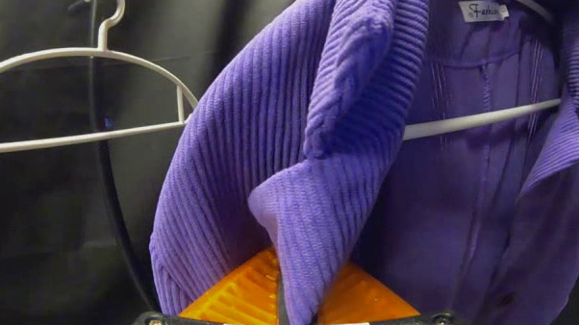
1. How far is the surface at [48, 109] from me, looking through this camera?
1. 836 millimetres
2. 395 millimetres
2. 395 millimetres
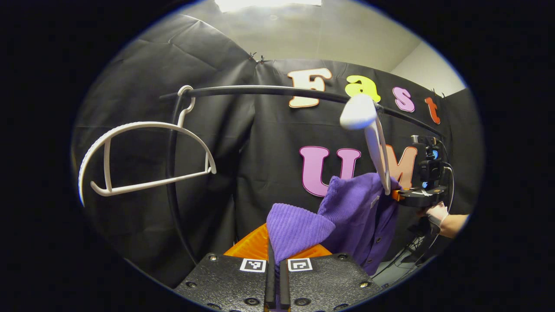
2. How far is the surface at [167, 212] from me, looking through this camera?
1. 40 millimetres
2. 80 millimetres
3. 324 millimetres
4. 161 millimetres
3. 324 millimetres
